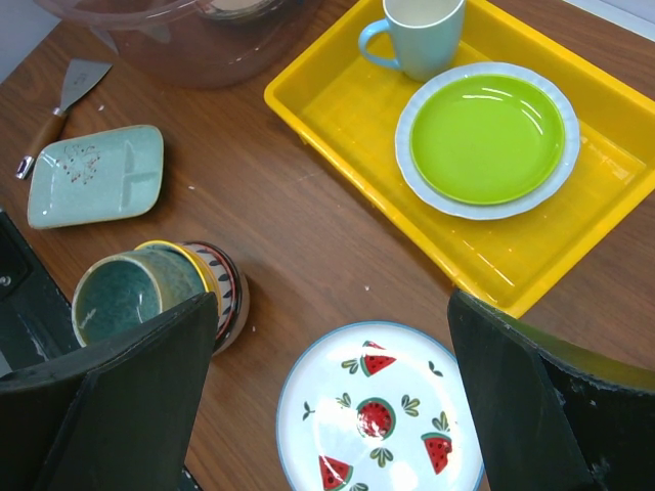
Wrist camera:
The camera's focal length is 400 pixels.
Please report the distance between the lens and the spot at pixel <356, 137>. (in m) The camera is 0.494 m from the spot at pixel <356, 137>.
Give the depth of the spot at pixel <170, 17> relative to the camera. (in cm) Roughly 41.5 cm.
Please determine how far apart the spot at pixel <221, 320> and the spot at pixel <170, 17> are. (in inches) Straight line: 12.5 in.
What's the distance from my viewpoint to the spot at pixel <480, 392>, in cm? Close to 11.6 cm.
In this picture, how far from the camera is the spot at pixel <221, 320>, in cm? The camera is 39.2 cm from the spot at pixel <221, 320>.
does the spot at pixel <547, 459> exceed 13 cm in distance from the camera No
